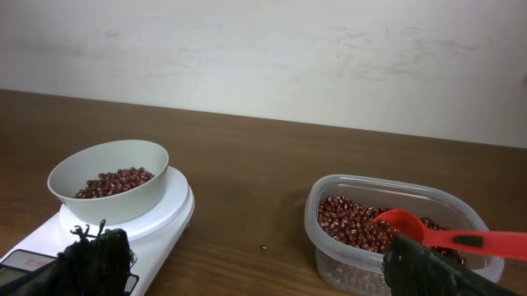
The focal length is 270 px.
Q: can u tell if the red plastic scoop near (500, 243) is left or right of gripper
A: right
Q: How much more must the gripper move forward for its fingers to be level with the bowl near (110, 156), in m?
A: 0.233 m from the fingertips.
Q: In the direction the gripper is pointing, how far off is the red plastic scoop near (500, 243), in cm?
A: The red plastic scoop near (500, 243) is 8.4 cm ahead.
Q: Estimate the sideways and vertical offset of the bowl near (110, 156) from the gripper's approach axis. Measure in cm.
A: The sideways and vertical offset from the gripper's axis to the bowl near (110, 156) is 19.6 cm left and 8.2 cm down.
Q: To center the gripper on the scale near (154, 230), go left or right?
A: For the scale near (154, 230), it's left.
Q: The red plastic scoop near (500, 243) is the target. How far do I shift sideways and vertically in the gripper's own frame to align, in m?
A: The alignment correction needed for the red plastic scoop near (500, 243) in the gripper's own frame is 0.183 m right and 0.081 m down.
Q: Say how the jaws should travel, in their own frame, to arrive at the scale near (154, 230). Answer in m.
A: The hand-frame displacement from the fingertips to the scale near (154, 230) is 0.116 m left, 0.130 m down and 0.151 m forward.
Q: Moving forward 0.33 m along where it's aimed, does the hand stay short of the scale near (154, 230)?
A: No.
